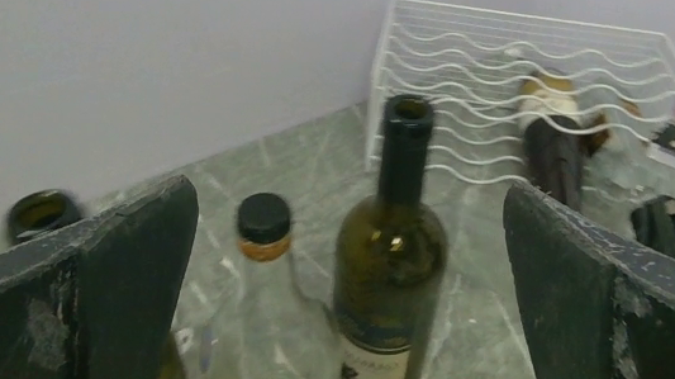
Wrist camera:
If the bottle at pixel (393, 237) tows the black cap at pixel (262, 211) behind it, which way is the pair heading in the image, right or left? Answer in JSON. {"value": "right"}
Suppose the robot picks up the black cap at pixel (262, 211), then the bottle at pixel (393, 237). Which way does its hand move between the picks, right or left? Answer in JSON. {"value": "right"}
